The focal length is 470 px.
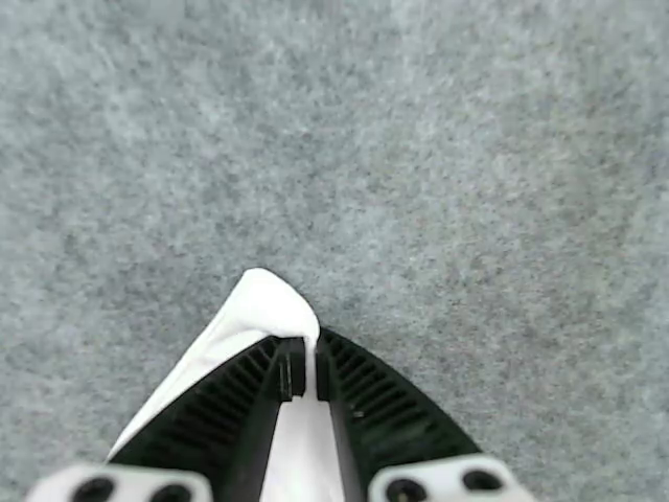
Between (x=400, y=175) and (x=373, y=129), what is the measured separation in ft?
0.04

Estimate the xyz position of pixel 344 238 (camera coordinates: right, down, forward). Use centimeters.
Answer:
(0.5, -0.2, 11.0)

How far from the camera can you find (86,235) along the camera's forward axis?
0.353 ft

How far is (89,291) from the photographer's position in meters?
0.11

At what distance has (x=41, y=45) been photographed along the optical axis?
0.09 m

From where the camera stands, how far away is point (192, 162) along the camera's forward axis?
0.10 meters

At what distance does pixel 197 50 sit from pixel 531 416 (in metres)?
0.12

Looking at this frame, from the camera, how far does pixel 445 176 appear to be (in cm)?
10.5

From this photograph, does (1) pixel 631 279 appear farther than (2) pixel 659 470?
No

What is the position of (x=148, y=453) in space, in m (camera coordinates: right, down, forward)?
(-0.029, 0.035, 0.081)

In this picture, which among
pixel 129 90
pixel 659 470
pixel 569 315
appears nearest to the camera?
pixel 129 90

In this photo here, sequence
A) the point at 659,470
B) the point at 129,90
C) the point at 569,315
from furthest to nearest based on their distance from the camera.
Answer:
the point at 659,470
the point at 569,315
the point at 129,90

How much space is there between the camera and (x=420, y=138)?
102 mm

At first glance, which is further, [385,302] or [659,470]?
[659,470]

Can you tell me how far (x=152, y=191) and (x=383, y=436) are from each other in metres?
0.07

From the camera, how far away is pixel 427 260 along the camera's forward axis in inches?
4.42

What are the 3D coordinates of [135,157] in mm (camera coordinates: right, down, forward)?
(-40, -19, 102)

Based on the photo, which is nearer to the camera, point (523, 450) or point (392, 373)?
point (392, 373)

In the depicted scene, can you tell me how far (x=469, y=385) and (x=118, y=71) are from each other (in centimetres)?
11.1

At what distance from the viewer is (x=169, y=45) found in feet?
0.31

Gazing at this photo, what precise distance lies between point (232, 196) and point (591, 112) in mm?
79

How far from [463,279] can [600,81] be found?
51 millimetres

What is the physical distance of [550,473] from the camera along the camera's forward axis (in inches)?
5.46
